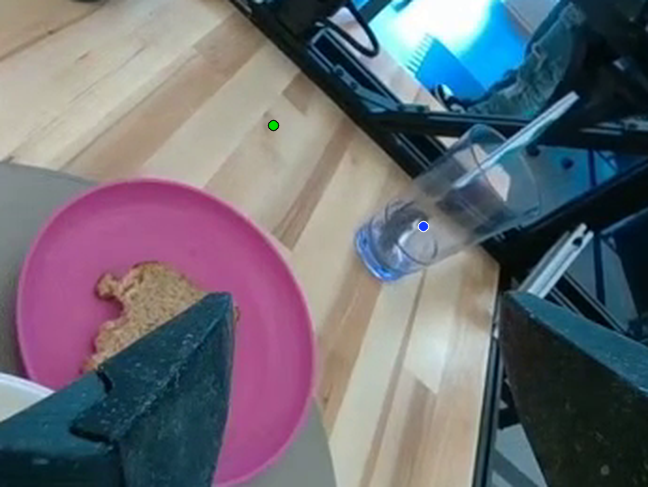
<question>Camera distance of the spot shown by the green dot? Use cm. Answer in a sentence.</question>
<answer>The spot shown by the green dot has a depth from the camera of 56.9 cm.</answer>
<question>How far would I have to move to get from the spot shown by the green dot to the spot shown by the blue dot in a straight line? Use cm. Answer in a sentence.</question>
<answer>A string stretched from the spot shown by the green dot to the spot shown by the blue dot would measure 17.0 cm.</answer>
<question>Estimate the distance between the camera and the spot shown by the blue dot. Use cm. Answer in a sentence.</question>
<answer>The picture puts the spot shown by the blue dot at a depth of 52.4 cm.</answer>
